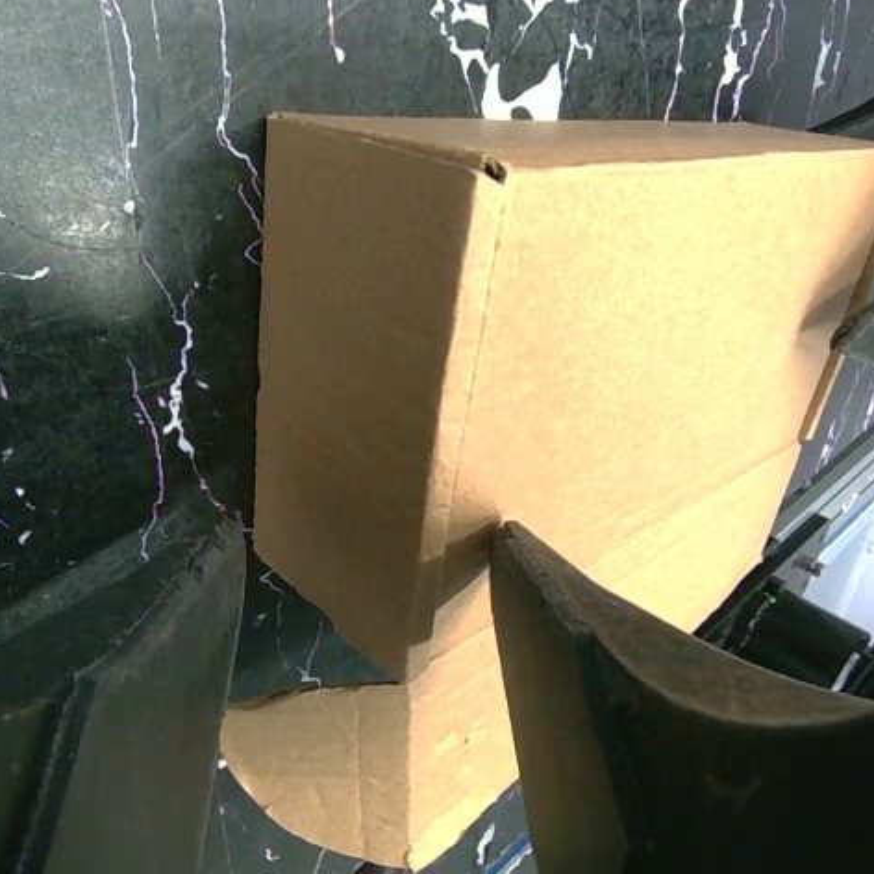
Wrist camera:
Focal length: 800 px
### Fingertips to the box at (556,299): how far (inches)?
Around 2.1 inches to the box at (556,299).

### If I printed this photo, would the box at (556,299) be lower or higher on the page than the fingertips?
The box at (556,299) is higher in the photo.

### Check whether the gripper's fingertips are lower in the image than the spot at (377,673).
No.

